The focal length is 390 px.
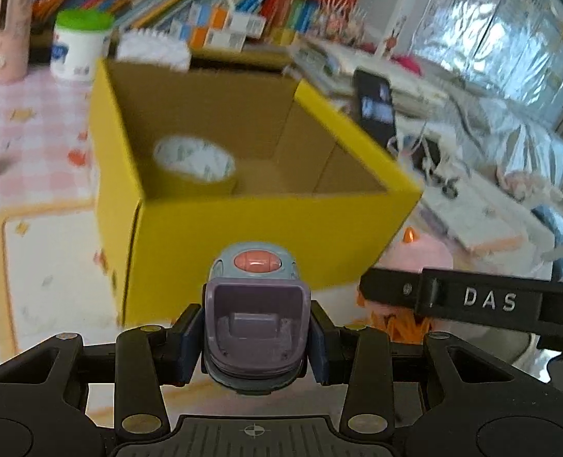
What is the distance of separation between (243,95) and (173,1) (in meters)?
0.394

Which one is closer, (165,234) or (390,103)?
(165,234)

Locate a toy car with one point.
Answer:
(254, 316)

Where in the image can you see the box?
[234,192]

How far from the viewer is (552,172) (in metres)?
2.316

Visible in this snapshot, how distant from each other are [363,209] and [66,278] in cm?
23.6

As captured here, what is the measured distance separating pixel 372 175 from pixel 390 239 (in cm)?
6.4

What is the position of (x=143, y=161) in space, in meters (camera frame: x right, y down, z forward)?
(-0.152, -0.074, 0.402)

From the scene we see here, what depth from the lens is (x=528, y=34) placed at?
1.652 m

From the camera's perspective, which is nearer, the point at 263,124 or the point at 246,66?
the point at 263,124

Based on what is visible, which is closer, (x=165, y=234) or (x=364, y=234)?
(x=165, y=234)

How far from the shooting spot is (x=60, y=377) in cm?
7.0

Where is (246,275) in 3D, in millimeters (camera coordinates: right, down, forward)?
(-12, 16, 129)

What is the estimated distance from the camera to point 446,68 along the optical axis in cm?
152.1

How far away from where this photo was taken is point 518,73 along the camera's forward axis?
188.1 cm

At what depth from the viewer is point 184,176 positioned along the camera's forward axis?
0.343m

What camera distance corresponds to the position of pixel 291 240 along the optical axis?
0.271m

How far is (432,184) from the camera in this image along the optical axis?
63.1 centimetres
